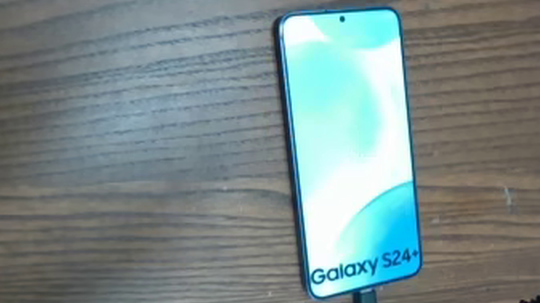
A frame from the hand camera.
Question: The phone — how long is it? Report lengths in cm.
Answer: 15.5

